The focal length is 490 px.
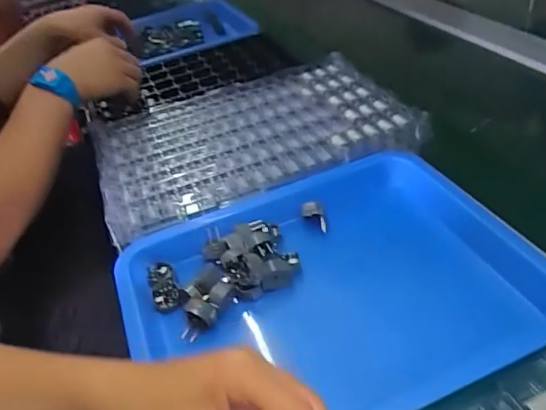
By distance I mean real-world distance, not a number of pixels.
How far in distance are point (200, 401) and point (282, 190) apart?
0.945ft

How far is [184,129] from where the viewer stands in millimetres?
626

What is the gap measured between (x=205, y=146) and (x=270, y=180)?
10.5 centimetres

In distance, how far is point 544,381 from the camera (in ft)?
1.08

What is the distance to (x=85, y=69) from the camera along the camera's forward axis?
0.67 meters

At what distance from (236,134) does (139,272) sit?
227 mm

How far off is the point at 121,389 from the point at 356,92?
0.47 metres

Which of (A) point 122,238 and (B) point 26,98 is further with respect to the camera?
(B) point 26,98

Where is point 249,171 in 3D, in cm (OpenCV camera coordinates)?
(-2.6, -3.7, 54.1)

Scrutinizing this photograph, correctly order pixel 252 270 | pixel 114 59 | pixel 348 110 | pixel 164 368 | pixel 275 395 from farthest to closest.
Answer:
pixel 114 59 → pixel 348 110 → pixel 252 270 → pixel 164 368 → pixel 275 395

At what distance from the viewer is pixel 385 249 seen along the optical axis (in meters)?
0.52

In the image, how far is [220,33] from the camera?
1043mm

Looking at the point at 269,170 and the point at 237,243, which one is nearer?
the point at 237,243

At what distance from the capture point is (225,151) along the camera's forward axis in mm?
574

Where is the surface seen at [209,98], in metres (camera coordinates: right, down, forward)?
(-0.090, -0.153, 0.697)

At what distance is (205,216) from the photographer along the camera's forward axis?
0.50 m

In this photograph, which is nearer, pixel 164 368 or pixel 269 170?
pixel 164 368

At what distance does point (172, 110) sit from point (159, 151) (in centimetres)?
10.1

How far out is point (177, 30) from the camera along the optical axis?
1.02 m

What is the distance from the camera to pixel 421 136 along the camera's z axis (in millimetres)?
554

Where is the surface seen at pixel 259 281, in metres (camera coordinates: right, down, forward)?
(-0.012, 0.068, 0.430)

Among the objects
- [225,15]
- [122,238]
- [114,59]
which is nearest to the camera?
[122,238]

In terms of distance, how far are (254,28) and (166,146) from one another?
19.86 inches
